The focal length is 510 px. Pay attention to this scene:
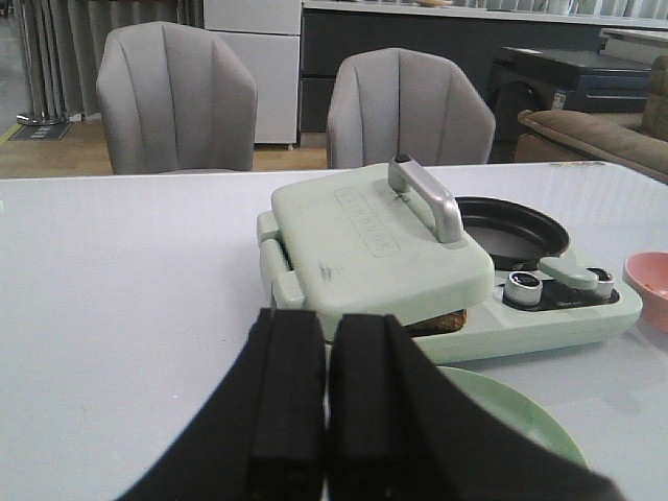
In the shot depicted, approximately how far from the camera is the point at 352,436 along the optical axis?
8.0 cm

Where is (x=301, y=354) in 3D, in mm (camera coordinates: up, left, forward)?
(-24, 6, 96)

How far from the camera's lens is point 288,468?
7.3cm

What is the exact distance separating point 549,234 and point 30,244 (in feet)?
2.122

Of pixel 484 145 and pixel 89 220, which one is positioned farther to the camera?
pixel 484 145

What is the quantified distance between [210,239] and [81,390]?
0.287 m

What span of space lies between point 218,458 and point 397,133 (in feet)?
4.823

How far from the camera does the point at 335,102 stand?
4.478 ft

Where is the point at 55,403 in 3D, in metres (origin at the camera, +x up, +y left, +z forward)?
(-0.145, 0.230, 0.426)

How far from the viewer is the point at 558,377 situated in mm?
496

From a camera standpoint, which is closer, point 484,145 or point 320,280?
point 320,280

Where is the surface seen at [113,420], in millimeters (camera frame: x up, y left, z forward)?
(-155, 178, 415)

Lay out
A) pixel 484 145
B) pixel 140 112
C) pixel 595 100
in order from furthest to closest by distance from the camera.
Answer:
pixel 595 100
pixel 140 112
pixel 484 145

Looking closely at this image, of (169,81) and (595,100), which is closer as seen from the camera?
(169,81)

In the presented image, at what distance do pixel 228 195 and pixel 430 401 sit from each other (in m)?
0.781

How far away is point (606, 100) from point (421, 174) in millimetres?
2063

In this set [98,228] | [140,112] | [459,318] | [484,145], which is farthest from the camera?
[140,112]

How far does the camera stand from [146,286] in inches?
23.09

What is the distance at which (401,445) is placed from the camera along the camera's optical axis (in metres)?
0.079

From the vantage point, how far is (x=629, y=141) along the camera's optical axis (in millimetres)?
1596

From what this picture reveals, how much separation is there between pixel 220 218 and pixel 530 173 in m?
0.639

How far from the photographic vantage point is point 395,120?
1.482 metres

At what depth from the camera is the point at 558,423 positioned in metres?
0.411
